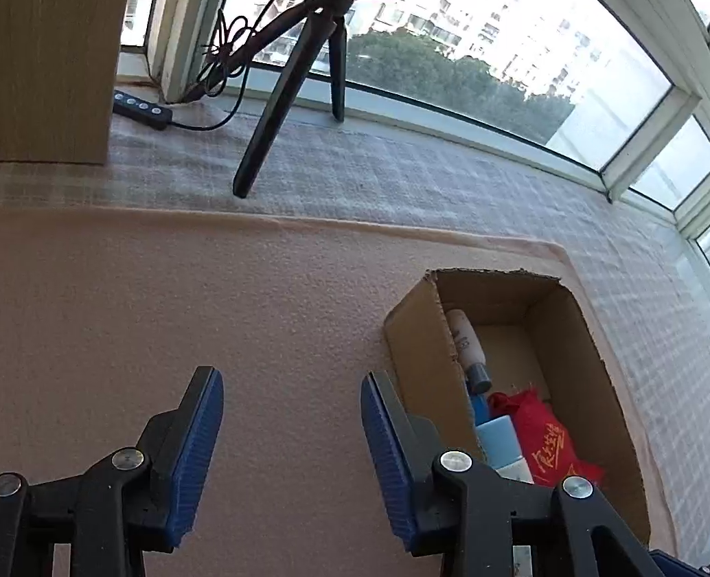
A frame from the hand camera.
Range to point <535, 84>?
571 mm
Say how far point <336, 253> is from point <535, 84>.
487 mm
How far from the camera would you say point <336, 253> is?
332 mm
